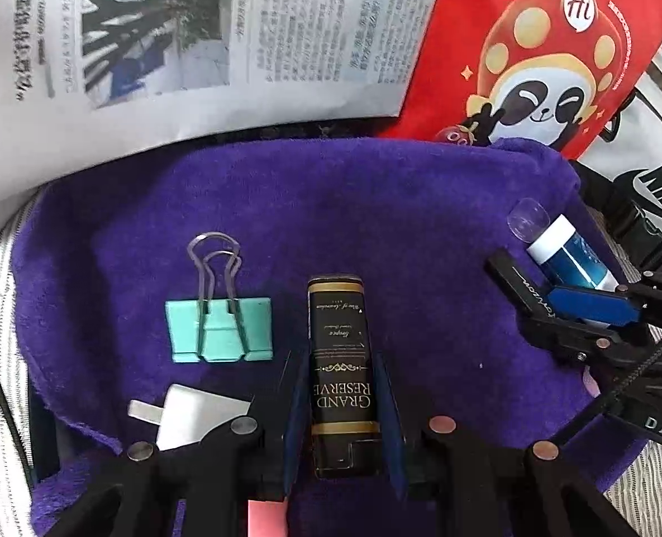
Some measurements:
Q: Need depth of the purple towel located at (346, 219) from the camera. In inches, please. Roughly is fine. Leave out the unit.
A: 7
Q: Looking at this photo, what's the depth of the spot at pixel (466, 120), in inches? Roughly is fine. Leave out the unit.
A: 7
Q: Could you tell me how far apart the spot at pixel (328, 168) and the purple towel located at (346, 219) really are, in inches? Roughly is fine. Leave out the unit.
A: 1
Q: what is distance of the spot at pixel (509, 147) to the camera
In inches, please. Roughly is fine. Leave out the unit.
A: 8
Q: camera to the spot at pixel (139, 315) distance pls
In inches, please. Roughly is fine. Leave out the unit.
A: 5
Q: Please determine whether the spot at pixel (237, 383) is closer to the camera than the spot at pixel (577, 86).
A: yes
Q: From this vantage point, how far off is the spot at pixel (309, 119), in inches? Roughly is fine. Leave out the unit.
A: 6
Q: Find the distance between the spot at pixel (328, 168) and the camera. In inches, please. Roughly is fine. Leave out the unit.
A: 7
